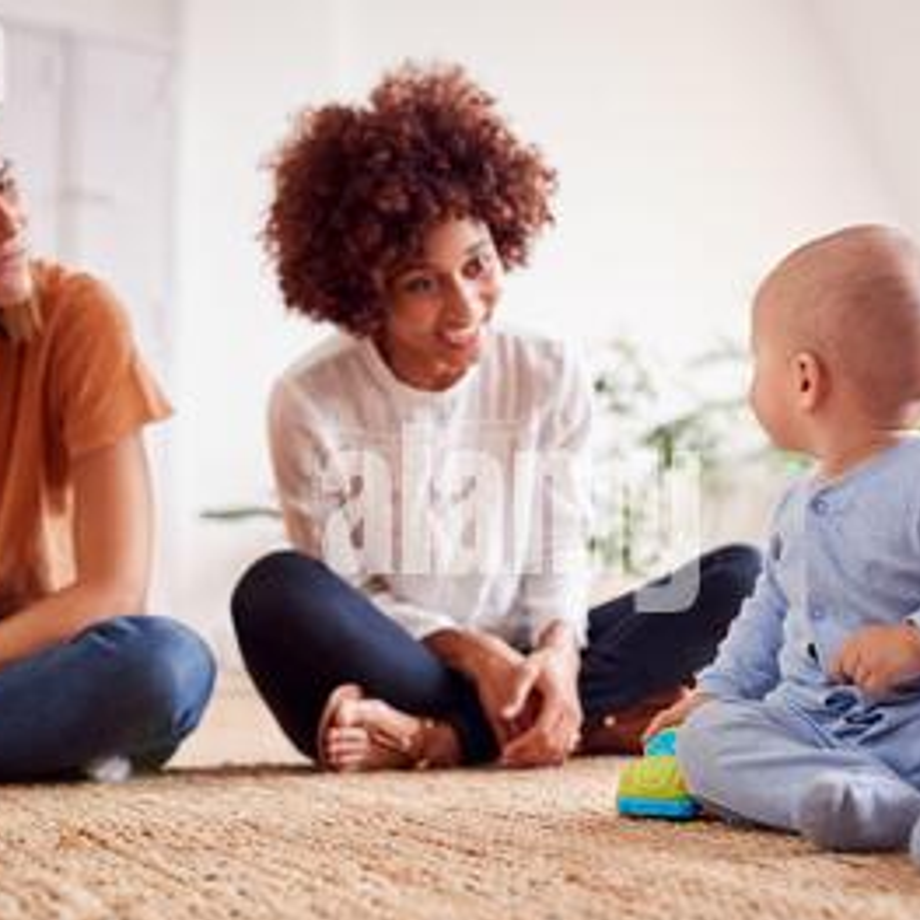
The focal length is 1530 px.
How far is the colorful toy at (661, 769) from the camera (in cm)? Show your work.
Endpoints: (667, 727), (667, 820)
Real size ≈ 6.3 cm
Size in the image = 820 - 727 = 93 px
Distance from the camera = focal length · real size / size in the image = 1530 · 6.3 / 93 = 103.6 cm
